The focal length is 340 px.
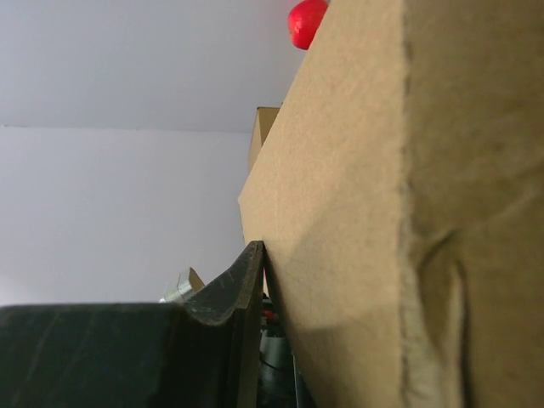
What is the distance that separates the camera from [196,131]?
0.877 meters

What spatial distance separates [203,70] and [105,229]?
0.407m

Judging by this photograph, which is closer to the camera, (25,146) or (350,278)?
(350,278)

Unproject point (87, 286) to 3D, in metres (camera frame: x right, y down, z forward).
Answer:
(-0.399, 0.160, 0.690)

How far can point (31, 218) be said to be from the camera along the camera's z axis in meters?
0.717

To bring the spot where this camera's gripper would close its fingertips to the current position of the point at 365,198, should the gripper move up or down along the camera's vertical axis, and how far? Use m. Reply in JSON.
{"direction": "up", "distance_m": 0.020}

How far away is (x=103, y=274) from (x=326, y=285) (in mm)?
749

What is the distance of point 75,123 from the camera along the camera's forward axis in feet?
2.609

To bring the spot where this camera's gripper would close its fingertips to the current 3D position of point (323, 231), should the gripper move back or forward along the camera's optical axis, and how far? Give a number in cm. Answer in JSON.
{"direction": "back", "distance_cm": 7.4}

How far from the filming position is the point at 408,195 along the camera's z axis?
0.048 meters

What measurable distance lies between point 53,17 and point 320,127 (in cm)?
66.7

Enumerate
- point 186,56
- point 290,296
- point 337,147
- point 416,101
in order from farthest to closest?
point 186,56 > point 290,296 > point 337,147 > point 416,101

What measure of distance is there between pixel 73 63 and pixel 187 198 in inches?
13.85

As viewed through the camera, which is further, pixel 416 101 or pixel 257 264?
pixel 257 264

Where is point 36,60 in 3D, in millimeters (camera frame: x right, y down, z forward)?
(-451, -277, 616)

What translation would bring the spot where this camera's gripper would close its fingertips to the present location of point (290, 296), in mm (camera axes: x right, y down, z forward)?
(5, 9, -46)

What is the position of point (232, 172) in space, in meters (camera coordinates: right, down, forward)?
(-0.118, -0.095, 0.854)

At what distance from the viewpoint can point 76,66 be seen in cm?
63.9

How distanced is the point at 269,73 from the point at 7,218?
642 mm

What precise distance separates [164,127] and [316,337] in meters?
0.853

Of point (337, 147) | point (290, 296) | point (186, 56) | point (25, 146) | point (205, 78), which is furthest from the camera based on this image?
point (25, 146)

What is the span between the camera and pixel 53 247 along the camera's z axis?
705 millimetres

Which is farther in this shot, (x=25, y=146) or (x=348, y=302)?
(x=25, y=146)

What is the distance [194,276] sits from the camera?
262mm

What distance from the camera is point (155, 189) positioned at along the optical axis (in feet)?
2.613

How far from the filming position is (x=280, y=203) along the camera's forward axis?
0.119 m

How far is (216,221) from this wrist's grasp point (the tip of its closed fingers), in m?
0.664
